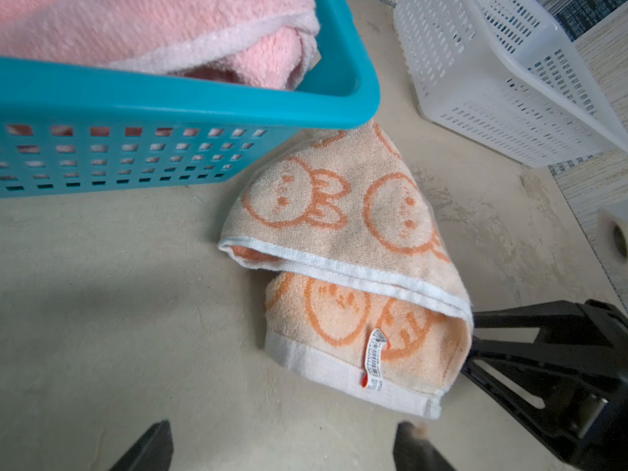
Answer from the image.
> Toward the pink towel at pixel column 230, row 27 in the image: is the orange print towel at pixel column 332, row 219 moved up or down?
up
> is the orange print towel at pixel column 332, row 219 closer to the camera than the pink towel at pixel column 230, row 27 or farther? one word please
farther
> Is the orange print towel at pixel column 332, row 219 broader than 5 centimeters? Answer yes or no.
yes
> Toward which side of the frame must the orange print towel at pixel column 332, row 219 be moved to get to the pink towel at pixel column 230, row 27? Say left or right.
left
